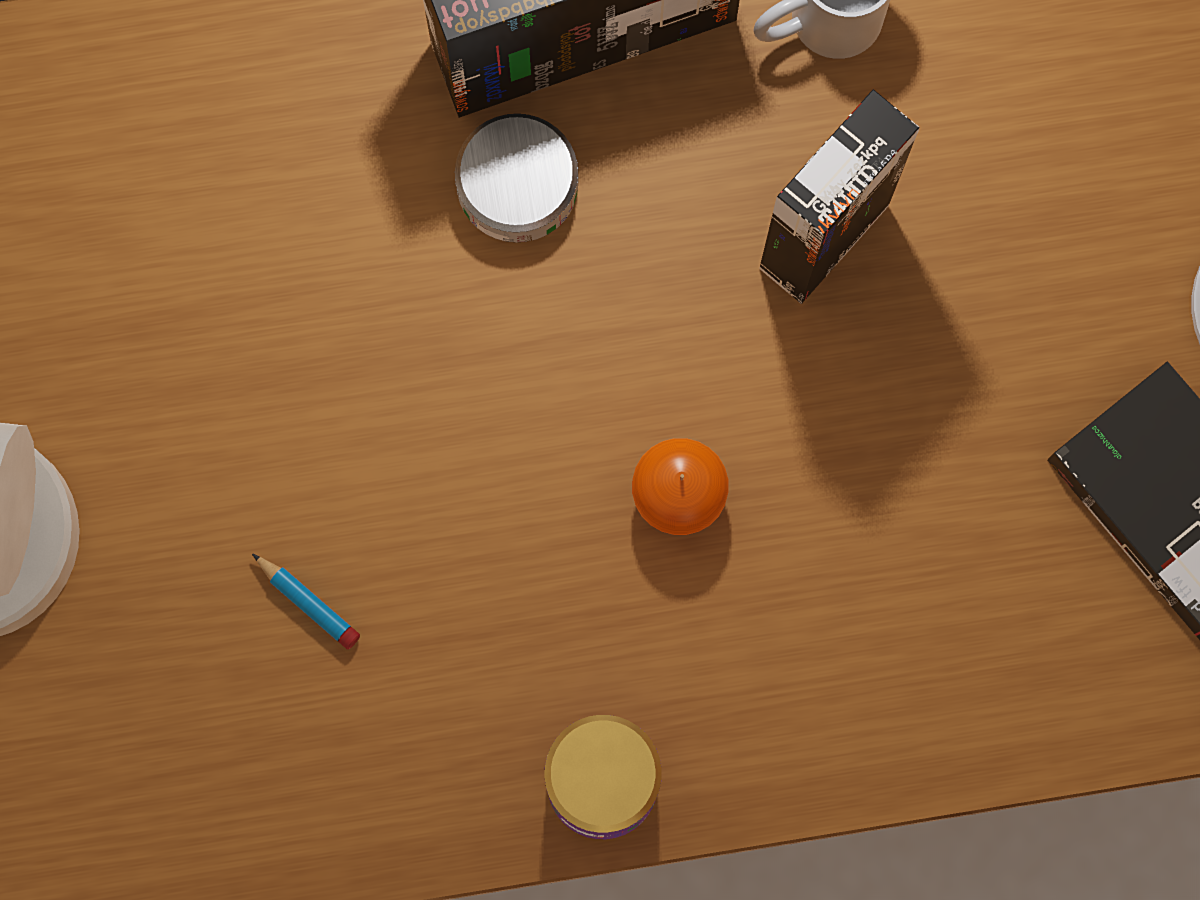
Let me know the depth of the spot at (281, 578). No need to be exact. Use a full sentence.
Looking through the camera, the spot at (281, 578) is about 176 centimeters away.
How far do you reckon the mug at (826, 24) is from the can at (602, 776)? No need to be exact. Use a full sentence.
As the crow flies, the mug at (826, 24) to the can at (602, 776) is 54 centimeters.
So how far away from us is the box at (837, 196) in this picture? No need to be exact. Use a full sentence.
The box at (837, 196) appears at a camera distance of 164 centimeters.
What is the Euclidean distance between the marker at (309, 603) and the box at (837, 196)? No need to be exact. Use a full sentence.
The estimated distance from the box at (837, 196) to the marker at (309, 603) is 45 centimeters.
